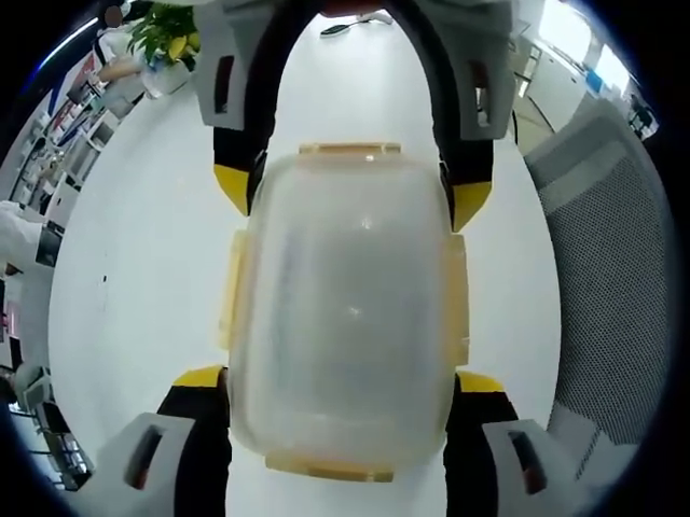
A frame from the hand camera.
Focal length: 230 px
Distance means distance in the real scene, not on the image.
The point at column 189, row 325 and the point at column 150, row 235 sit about 15 cm from each other.
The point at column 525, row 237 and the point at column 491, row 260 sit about 6 cm from each other.
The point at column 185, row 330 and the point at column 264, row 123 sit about 19 cm from each other.
